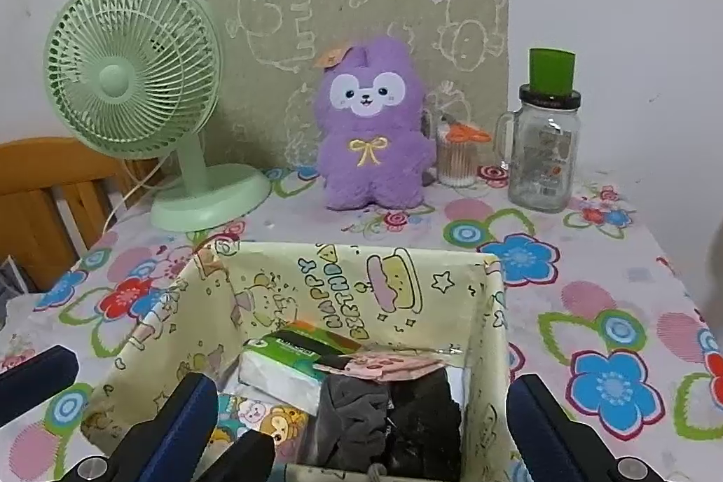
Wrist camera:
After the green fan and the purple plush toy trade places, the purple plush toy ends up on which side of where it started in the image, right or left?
Left.

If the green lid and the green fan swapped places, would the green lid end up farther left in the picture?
Yes.

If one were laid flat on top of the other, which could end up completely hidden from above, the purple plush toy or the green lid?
The green lid.

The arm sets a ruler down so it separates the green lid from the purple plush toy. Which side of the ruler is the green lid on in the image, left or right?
Right.

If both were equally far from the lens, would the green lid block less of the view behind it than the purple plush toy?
Yes.

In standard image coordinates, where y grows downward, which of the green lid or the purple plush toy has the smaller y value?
The green lid.

